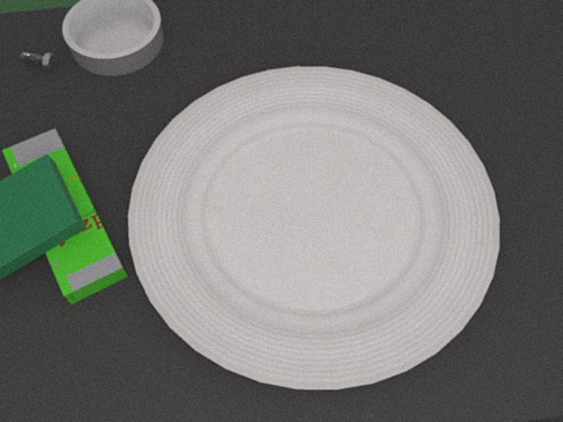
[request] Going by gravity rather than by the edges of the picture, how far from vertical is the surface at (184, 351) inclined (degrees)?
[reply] 90°.
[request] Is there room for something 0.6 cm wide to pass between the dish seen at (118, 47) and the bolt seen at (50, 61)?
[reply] Yes.
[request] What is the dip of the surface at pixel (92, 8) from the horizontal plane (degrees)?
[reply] 87°.
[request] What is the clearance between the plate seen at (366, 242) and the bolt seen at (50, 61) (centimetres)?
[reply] 10.5 cm.
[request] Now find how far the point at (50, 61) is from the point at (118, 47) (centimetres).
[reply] 4.7 cm.
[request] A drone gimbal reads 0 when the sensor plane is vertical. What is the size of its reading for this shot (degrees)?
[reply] 60°.
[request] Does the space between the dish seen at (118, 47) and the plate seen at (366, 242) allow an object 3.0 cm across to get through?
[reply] Yes.
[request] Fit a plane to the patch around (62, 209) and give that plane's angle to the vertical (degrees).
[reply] 79°.
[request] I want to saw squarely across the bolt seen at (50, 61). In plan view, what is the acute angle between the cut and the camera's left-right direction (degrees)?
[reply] 76°.
